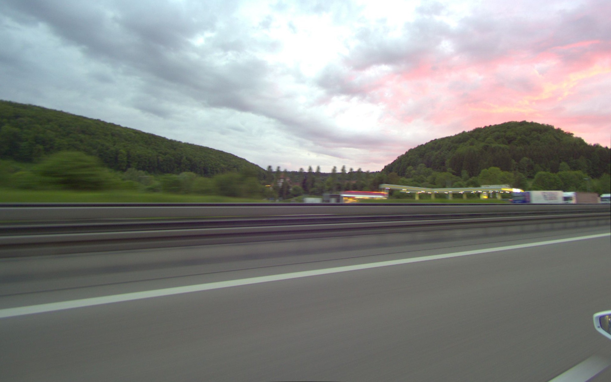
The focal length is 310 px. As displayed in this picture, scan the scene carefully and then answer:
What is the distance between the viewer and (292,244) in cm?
876

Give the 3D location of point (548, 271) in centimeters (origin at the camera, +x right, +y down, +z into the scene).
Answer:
(494, 153, 642)

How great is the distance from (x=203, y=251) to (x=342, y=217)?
514cm

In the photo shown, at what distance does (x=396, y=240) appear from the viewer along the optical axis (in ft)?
31.1

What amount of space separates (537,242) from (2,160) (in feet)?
255

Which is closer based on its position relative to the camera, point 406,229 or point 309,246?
point 309,246

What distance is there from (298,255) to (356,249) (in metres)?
1.78

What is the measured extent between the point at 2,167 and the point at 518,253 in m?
77.7

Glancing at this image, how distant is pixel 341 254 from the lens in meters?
7.49

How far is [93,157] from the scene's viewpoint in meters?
45.0

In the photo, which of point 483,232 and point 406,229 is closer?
point 406,229

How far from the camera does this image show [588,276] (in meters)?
6.10

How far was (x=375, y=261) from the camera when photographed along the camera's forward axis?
682 cm

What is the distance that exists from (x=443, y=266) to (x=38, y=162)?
5605 centimetres

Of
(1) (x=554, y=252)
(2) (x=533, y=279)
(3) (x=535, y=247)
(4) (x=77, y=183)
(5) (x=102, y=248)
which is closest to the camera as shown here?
(5) (x=102, y=248)

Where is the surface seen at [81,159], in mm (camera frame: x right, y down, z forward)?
(-32150, -4622, 44484)

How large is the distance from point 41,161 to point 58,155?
2.97 metres

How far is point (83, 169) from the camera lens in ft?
140

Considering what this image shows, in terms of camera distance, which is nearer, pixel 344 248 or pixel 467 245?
pixel 344 248

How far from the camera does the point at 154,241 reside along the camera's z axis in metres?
5.66

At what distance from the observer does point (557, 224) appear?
16.5m

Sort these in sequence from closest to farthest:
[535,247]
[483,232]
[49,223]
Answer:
[49,223] → [535,247] → [483,232]

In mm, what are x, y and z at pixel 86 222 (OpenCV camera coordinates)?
(-5036, 637, 7118)
